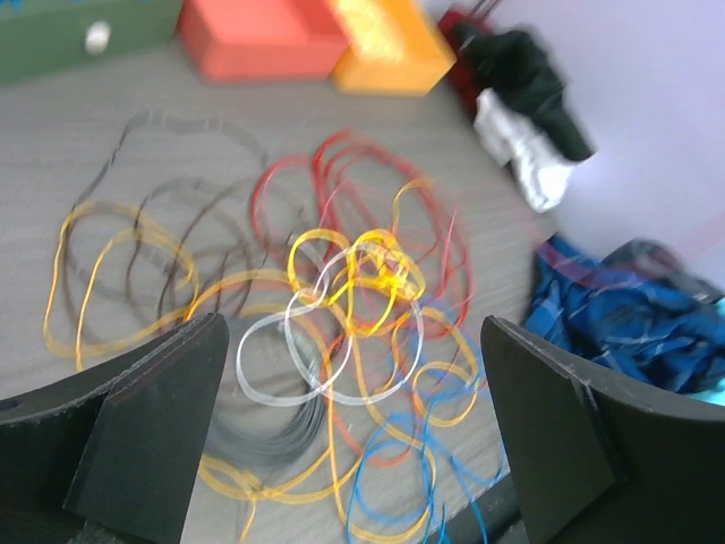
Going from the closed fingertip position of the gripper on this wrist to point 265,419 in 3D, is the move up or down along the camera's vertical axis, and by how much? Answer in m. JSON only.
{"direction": "down", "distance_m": 0.096}

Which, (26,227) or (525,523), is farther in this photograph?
(26,227)

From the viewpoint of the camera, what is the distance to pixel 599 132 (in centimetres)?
70.5

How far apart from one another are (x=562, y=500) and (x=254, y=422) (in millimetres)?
290

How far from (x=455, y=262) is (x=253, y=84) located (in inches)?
12.38

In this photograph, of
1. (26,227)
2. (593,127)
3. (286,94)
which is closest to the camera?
(26,227)

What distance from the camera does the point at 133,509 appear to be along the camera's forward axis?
89 mm

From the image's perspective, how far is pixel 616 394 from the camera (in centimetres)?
8.1

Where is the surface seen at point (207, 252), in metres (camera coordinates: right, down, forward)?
(-0.134, -0.019, 0.383)

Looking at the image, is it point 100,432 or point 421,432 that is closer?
point 100,432

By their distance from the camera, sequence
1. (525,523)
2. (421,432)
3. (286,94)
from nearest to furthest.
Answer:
(525,523), (421,432), (286,94)

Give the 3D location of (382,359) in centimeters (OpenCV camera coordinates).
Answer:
(1.8, 8.3, 43.2)

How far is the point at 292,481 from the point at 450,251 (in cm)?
32.6

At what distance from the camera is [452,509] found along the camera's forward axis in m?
0.405

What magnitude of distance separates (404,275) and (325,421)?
18.4 centimetres

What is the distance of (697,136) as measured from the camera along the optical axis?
0.609 metres

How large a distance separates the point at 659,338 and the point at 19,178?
2.173 feet

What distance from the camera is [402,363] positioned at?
17.39 inches

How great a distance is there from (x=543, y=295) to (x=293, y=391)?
37.4 centimetres

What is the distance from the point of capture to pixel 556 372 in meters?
0.095

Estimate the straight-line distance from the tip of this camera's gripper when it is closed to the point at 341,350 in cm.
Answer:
26.6

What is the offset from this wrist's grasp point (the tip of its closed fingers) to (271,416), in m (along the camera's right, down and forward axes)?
(-0.070, 0.095, 0.204)

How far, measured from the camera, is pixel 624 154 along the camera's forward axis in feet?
2.238

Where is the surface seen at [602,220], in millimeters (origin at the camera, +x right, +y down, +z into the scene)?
(390, -88, 723)

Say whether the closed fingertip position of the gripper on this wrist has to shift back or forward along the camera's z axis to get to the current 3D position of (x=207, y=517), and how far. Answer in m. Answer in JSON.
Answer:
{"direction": "forward", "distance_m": 0.153}

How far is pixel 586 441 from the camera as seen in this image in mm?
83

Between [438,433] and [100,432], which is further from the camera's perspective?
[438,433]
